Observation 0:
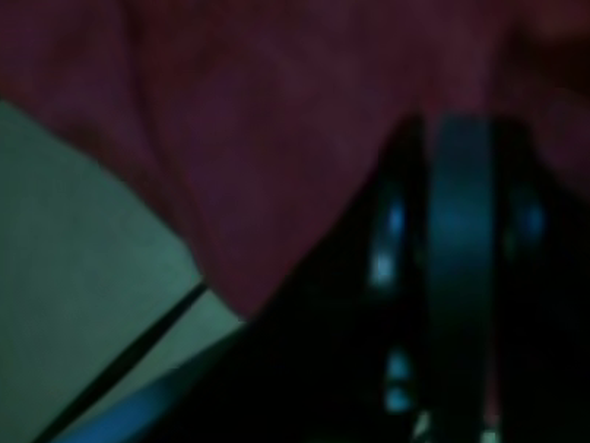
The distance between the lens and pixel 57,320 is 169 centimeters.
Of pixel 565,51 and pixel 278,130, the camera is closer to pixel 565,51.
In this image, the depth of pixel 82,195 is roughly 152 centimeters.
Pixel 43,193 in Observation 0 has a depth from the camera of 158 centimeters.
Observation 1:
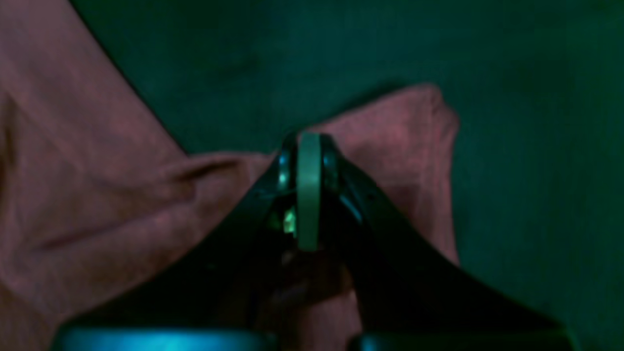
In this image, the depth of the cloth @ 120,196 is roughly 13 centimeters.
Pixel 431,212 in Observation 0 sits 9 centimeters from the camera.
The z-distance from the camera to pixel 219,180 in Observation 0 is 21 centimeters.
